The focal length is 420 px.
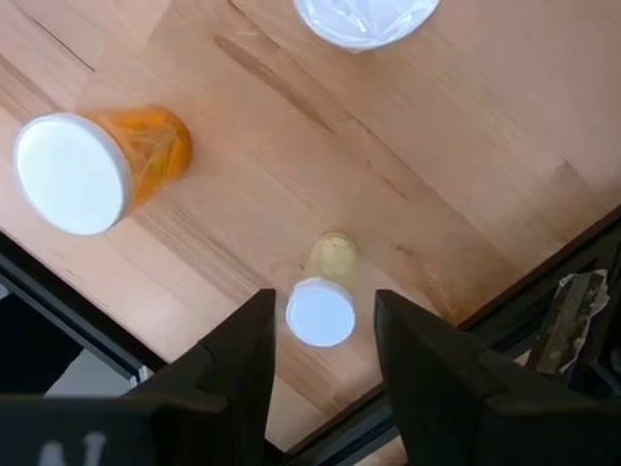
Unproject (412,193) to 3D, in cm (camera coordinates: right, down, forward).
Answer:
(4.7, -1.8, 19.7)

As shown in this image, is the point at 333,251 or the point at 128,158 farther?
the point at 333,251

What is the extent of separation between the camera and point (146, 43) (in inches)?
7.36

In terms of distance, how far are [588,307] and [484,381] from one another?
0.418 ft

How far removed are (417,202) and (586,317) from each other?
0.080 m

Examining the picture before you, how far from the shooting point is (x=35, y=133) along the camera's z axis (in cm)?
13.7

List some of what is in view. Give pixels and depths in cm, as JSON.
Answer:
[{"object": "small bottle", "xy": [321, 311], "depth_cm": 15.4}]

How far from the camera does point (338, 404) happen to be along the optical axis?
0.250 m

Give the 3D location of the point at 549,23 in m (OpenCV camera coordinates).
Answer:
(0.093, -0.081, 0.166)

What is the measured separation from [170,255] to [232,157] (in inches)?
2.68

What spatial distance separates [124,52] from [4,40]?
0.063 metres

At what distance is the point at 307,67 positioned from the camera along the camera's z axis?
0.183 metres

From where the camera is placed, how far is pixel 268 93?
18.9cm

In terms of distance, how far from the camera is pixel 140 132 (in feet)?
0.521

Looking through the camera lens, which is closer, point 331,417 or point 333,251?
point 333,251

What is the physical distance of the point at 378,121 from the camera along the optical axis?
187 mm

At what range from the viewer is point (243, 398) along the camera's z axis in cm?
6.4

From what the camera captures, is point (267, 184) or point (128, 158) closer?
point (128, 158)
